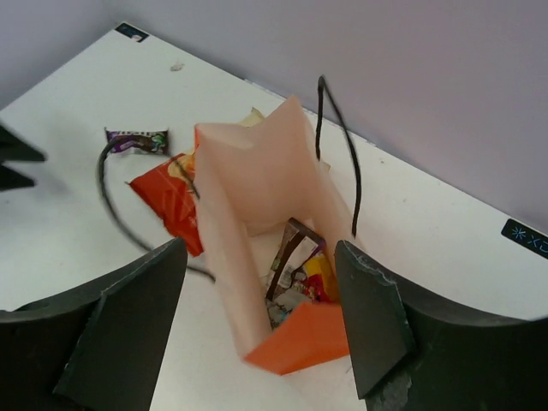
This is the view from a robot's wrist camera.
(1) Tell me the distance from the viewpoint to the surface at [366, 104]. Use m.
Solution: The surface at [366, 104] lies at roughly 0.550 metres from the camera.
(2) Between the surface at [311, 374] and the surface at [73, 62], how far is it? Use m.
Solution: The straight-line distance between the surface at [73, 62] and the surface at [311, 374] is 0.885 metres.
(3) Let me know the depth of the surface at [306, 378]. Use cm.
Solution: The camera is separated from the surface at [306, 378] by 43.8 centimetres.
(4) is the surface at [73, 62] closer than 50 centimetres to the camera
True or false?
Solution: false
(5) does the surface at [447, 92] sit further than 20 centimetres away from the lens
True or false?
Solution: true
